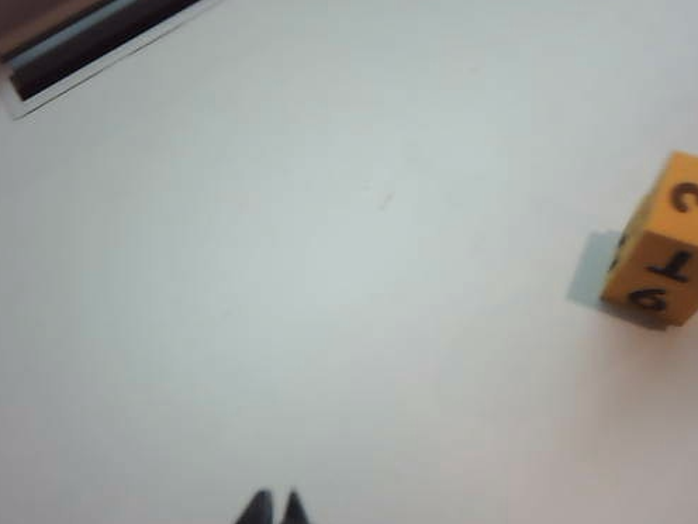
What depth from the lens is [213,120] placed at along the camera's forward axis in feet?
1.688

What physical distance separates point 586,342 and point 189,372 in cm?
25.4

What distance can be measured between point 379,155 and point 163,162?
0.170 meters

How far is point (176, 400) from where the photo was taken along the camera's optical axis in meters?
0.414

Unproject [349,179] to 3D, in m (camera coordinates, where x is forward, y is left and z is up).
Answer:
(0.474, -0.001, 0.061)

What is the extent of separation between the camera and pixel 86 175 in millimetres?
504

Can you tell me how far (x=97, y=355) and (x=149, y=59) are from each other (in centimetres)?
26.6

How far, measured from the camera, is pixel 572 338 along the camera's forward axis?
0.401 meters

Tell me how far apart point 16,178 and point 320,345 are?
0.292m

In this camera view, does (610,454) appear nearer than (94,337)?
Yes

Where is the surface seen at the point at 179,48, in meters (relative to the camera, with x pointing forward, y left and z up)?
(0.554, 0.147, 0.185)

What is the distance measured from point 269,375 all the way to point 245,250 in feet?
0.314

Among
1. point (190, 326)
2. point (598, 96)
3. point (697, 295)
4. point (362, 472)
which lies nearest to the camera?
point (697, 295)

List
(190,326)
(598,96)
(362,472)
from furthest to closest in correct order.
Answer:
1. (598,96)
2. (190,326)
3. (362,472)

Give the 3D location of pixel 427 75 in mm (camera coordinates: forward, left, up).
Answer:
(509, -62, 148)

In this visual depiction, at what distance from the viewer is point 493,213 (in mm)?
446

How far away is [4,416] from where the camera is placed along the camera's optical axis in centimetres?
42.3

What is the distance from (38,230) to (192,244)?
124 mm

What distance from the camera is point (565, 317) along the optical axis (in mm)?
407

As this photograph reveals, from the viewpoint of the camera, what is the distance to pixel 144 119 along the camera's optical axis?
52.4 cm

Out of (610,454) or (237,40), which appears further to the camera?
(237,40)

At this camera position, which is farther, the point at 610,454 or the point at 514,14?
the point at 514,14

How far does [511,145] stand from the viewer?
47.0cm
